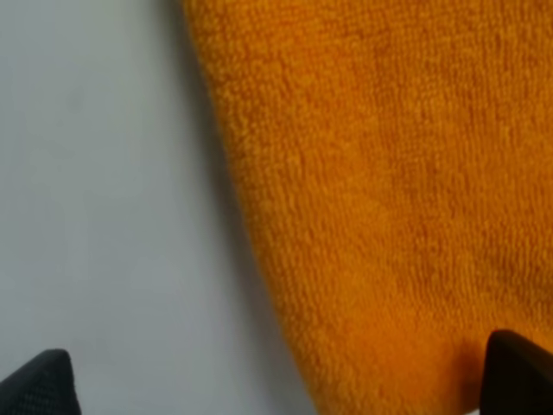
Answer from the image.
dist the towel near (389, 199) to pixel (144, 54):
6 cm
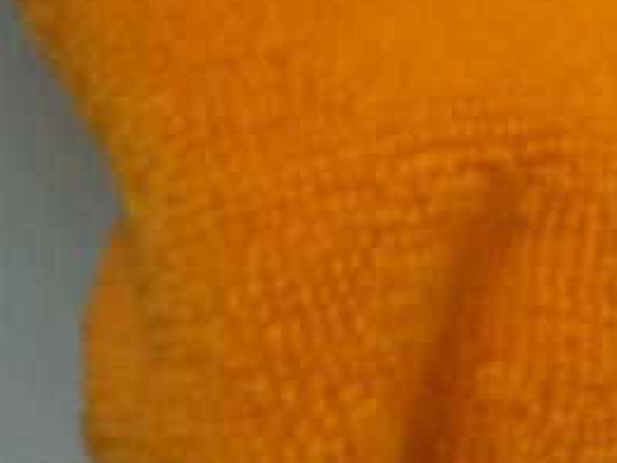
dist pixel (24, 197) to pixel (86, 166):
1 cm
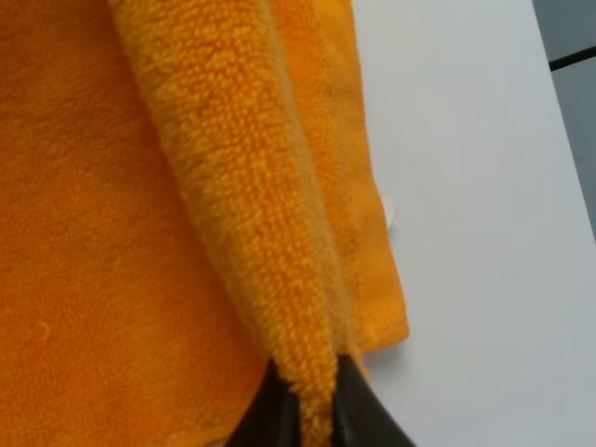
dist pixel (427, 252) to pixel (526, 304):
6 cm
